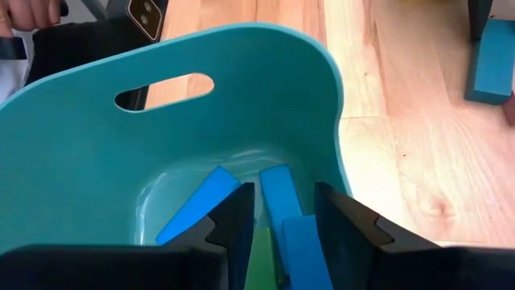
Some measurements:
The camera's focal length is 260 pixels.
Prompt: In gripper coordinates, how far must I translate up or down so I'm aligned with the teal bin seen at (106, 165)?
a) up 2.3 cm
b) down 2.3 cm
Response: b)

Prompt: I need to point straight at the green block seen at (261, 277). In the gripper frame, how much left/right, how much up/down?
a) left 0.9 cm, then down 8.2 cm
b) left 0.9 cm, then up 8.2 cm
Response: a)

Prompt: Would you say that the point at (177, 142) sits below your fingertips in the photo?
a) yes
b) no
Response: b)

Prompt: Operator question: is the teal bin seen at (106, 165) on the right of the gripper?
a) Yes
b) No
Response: b)

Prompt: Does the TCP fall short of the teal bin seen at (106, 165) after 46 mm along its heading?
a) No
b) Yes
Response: b)

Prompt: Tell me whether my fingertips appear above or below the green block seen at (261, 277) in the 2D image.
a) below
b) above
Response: b)

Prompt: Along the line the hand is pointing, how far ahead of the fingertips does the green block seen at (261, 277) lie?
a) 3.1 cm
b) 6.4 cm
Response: a)

